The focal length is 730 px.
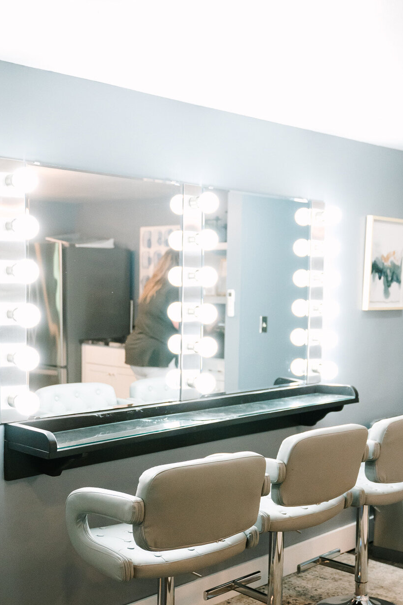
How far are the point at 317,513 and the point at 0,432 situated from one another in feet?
3.85

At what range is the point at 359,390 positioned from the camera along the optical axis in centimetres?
393

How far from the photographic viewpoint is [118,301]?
9.28 ft

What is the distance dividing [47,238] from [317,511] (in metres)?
1.39

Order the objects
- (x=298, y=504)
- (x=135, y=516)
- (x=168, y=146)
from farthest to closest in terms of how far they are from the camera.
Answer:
(x=168, y=146) → (x=298, y=504) → (x=135, y=516)

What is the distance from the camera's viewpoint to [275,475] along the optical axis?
2.44 metres

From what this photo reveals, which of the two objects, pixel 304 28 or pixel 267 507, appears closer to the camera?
pixel 304 28

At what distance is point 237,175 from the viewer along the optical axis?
3.26 meters

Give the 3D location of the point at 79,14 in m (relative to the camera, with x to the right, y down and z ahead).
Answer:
(-0.33, -0.79, 2.07)

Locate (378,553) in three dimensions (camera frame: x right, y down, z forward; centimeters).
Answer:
(96, 136, 382)

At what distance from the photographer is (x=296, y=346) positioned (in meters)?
3.57

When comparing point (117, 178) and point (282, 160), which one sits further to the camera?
point (282, 160)

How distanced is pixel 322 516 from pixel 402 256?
6.45 ft

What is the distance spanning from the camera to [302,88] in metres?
2.80

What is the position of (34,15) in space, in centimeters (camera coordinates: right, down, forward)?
(-46, -79, 208)

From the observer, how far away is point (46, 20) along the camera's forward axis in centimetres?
211

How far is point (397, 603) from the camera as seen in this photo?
10.6ft

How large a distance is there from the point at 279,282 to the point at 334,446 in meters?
1.14

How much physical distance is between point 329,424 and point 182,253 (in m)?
1.34

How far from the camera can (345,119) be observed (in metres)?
3.33

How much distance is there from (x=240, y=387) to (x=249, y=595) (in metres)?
0.91

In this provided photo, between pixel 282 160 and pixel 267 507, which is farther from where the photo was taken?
pixel 282 160

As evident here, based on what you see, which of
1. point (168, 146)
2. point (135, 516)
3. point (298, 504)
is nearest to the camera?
point (135, 516)
